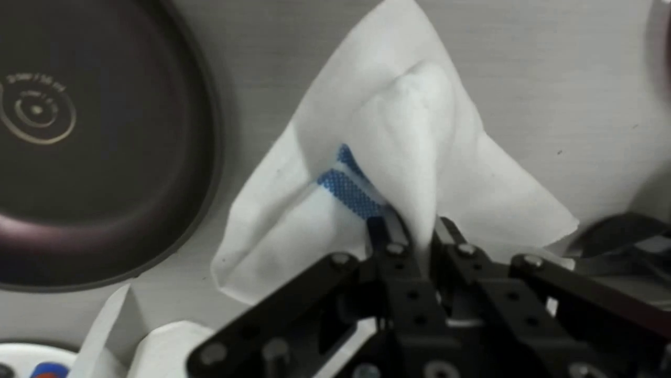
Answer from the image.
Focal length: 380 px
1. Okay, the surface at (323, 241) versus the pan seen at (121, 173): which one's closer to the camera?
the surface at (323, 241)
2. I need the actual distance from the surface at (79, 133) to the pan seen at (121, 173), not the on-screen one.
about 0.049 m
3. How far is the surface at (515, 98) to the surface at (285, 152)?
about 0.293 m
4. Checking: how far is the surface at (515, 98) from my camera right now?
about 0.378 m
